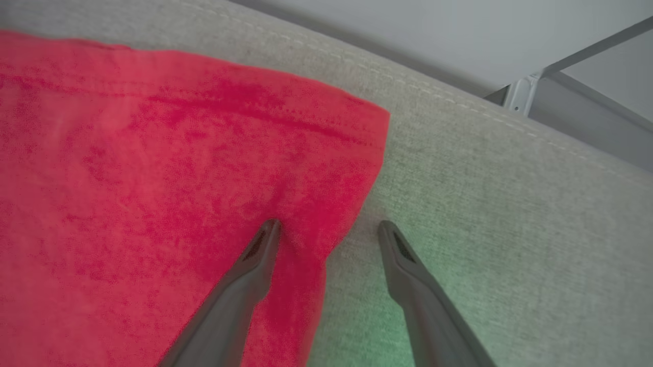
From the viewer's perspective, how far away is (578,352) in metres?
0.121

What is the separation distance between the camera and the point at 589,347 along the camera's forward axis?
122 millimetres
